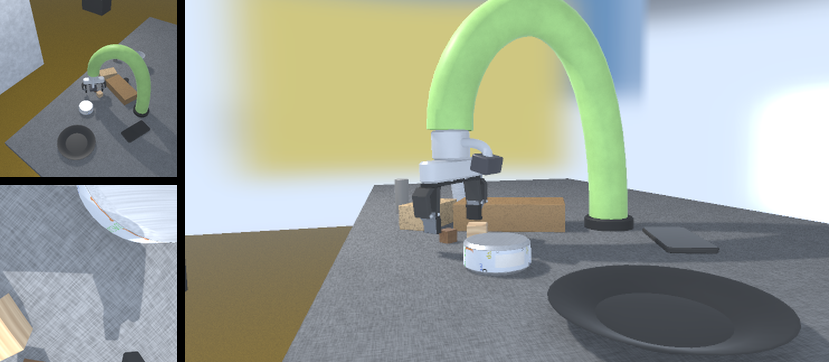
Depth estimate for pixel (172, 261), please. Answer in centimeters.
12.0
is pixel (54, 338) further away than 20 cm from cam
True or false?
False.
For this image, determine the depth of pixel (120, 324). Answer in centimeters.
12.2
